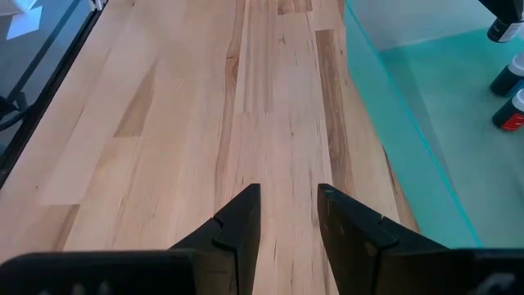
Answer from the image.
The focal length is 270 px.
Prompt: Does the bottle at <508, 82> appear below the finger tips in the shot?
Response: no

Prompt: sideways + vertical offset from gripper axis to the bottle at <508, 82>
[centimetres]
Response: right 18.7 centimetres; up 3.1 centimetres

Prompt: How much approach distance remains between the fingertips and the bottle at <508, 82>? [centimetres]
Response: about 12.6 centimetres

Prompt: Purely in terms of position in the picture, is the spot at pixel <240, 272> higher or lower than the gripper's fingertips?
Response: lower

